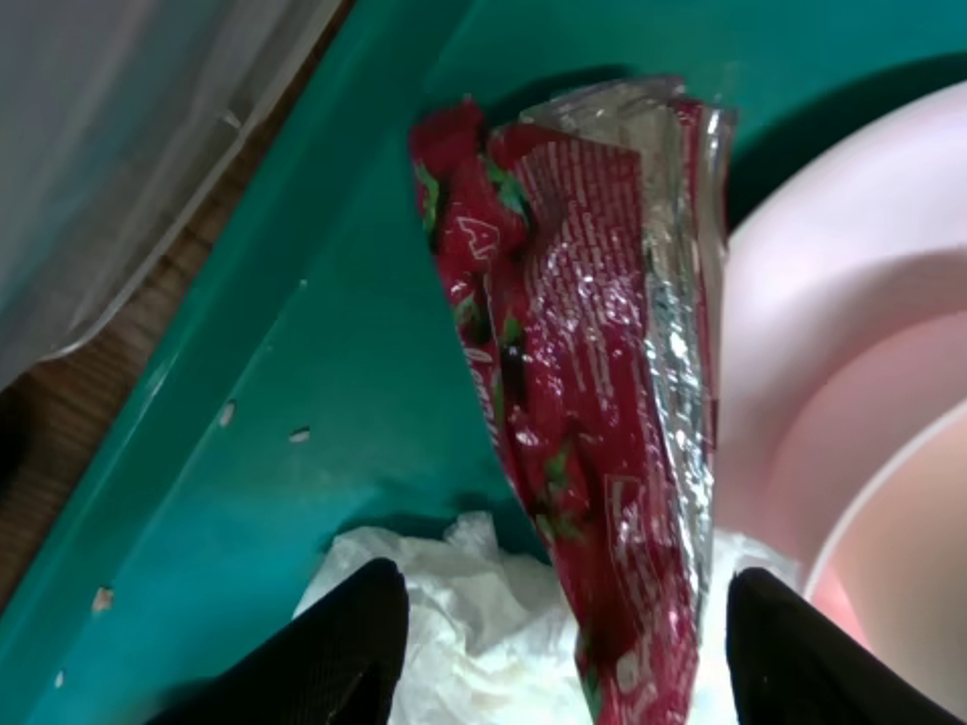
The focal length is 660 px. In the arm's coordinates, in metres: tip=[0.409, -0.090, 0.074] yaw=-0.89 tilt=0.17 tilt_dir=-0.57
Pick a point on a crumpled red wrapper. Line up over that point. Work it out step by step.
Crumpled red wrapper: pixel (589, 381)
Going straight down, the gripper lands at: (540, 479)
Offset right in the image ≈ 0.009 m
Offset up in the image ≈ 0.019 m
Image right, in the arm's axes = (cos(yaw), sin(yaw)) = (cos(-0.89), sin(-0.89)) = (0.629, -0.777)
Image up, in the arm's axes = (-sin(yaw), cos(yaw)) = (0.777, 0.629)
Move = offset right * image right + offset up * image up = 0.009 * (0.629, -0.777) + 0.019 * (0.777, 0.629) = (0.020, 0.005) m
New position = tip + move = (0.409, -0.090) + (0.020, 0.005) = (0.429, -0.085) m
Distance to move = sqrt(0.020^2 + 0.005^2) = 0.021 m
Lined up to begin with (within 0.02 m)? 0.021 >= 0.02, so no
